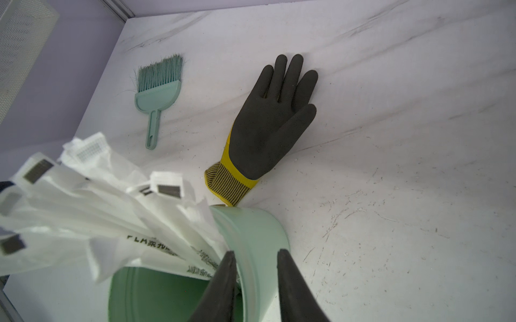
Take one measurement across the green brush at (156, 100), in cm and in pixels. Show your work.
True size: about 18.9 cm
Opposite edges: (153, 149), (160, 61)
Apparent size = sqrt((160 - 153)^2 + (149 - 61)^2) = 88 px
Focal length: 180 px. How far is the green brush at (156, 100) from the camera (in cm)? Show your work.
Distance from the camera = focal length * true size / apparent size = 180 * 18.9 / 88 = 38.7 cm
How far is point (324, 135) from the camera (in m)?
0.259
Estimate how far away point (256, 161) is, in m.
0.261
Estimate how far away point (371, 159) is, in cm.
23.3
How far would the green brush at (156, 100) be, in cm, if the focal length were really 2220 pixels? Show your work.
Distance from the camera = focal length * true size / apparent size = 2220 * 18.9 / 88 = 476.8 cm
